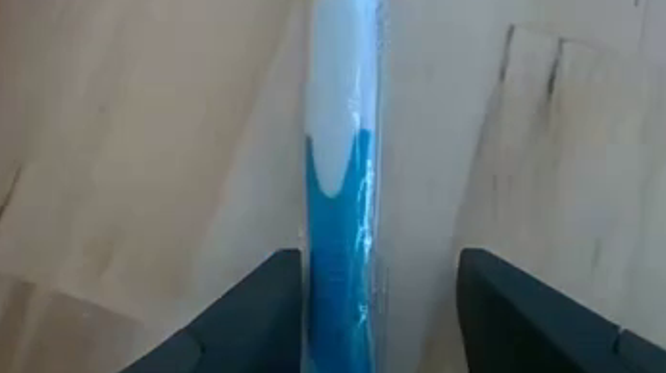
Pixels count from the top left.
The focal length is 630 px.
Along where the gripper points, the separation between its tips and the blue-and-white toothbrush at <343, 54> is 2.3 cm.
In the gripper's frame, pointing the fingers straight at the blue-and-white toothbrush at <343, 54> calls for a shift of 0.8 cm left and 3.3 cm up.
